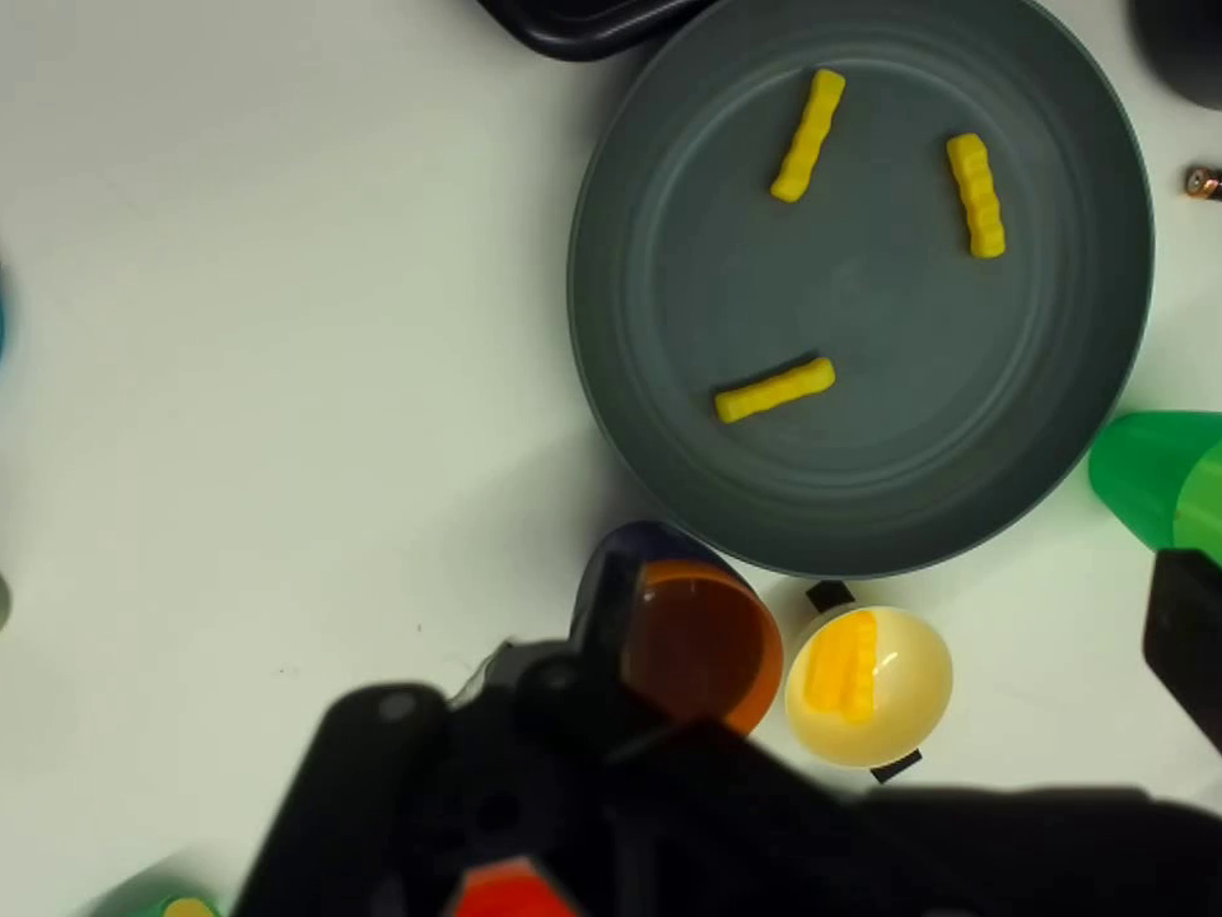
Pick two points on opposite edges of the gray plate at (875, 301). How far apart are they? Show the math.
True size ≈ 25.1 cm
Edge pixels: (567, 289), (1151, 289)
Apparent size = 1151 − 567 = 584 px
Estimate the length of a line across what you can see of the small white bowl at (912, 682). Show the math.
True size ≈ 8.0 cm
Edge pixels: (838, 765), (890, 608)
Apparent size = √((890 − 838)² + (765 − 608)²) = 165 px
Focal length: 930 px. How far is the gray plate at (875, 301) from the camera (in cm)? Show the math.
Depth = focal length × true size / apparent size = 930 × 25.1 / 584 = 40.0 cm
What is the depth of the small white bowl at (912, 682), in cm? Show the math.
Depth = focal length × true size / apparent size = 930 × 8.0 / 165 = 45.1 cm
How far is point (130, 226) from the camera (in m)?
0.350
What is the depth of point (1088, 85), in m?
0.378
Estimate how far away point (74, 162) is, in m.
0.341
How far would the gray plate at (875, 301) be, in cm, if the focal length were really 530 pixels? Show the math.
Depth = focal length × true size / apparent size = 530 × 25.1 / 584 = 22.8 cm
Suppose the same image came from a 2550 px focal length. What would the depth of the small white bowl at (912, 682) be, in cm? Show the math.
Depth = focal length × true size / apparent size = 2550 × 8.0 / 165 = 123.6 cm
